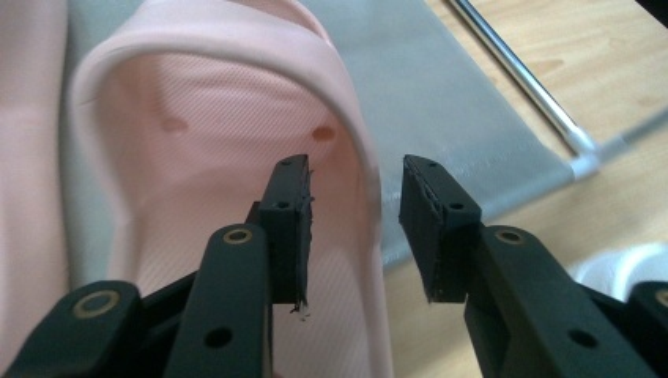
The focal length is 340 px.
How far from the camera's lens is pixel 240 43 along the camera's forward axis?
0.302 feet

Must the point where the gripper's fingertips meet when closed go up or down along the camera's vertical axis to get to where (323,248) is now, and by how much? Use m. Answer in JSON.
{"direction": "down", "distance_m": 0.030}

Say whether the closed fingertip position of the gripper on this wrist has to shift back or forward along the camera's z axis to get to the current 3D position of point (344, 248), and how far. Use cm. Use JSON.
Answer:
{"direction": "forward", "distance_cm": 4.3}

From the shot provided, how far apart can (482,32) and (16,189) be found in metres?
0.29

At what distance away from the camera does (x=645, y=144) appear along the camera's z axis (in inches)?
9.06

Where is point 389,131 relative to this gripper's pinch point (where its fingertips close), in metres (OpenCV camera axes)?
(0.027, -0.028, 0.085)

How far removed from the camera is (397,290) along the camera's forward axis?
15.3 centimetres

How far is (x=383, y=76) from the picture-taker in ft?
0.69

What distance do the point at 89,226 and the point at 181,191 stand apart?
1.51 inches

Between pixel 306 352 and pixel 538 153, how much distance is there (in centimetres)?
17.4

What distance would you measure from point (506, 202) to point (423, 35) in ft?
0.43

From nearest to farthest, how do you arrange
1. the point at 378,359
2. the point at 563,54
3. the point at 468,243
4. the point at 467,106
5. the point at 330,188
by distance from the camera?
the point at 468,243
the point at 378,359
the point at 330,188
the point at 467,106
the point at 563,54

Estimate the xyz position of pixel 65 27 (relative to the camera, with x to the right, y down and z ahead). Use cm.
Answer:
(-14.6, -8.8, 18.4)

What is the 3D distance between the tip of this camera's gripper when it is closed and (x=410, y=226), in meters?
0.03

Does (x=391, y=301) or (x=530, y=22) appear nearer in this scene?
(x=391, y=301)

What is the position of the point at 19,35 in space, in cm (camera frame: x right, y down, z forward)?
(-16.3, -8.0, 17.7)

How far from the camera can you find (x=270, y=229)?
0.265 ft

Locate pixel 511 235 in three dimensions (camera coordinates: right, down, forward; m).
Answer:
(0.040, 0.010, 0.077)

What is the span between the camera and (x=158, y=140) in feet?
0.53

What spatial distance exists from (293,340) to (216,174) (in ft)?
0.28

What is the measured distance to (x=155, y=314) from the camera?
0.216 ft

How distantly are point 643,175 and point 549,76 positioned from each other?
8.9cm

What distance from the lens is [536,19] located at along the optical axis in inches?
10.88

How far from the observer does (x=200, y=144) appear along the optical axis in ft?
0.54

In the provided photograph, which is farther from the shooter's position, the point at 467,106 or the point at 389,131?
the point at 467,106

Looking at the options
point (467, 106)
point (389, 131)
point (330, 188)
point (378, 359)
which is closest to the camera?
point (378, 359)
